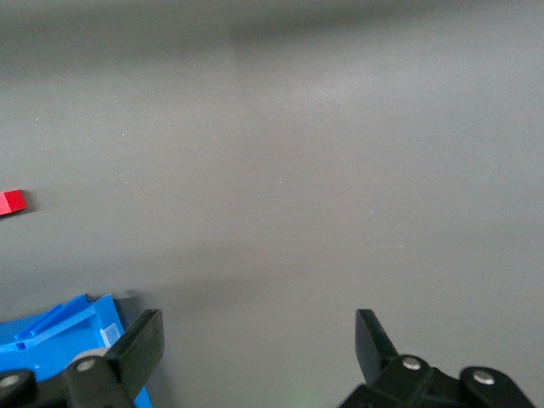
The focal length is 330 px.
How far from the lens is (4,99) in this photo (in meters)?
0.552

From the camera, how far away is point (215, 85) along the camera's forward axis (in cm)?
54.9

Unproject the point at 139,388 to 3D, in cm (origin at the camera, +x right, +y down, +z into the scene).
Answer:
(-5.2, 7.0, 12.5)

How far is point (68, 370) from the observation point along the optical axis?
0.104 metres

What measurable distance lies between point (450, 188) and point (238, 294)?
0.430m

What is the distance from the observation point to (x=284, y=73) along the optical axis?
0.545 m

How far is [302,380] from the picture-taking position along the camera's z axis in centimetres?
65.3

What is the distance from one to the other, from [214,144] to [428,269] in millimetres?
453

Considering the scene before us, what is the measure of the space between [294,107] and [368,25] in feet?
0.580

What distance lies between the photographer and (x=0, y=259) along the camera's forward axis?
23.78 inches

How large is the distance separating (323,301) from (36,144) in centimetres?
58.4

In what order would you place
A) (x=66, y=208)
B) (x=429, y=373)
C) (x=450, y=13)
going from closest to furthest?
(x=429, y=373), (x=450, y=13), (x=66, y=208)

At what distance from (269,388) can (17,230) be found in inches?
22.26

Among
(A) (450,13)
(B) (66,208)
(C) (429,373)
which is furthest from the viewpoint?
(B) (66,208)

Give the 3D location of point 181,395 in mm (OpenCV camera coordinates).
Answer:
(-188, 385, 660)

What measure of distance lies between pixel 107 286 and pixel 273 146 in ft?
1.330

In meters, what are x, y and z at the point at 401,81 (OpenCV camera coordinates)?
(0.213, -0.208, 0.548)

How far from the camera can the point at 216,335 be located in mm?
634

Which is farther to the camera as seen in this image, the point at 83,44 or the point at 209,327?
the point at 209,327

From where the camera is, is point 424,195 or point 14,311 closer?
point 424,195

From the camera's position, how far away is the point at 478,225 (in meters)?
0.595

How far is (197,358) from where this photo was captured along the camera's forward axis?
643mm

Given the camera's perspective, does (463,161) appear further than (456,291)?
No
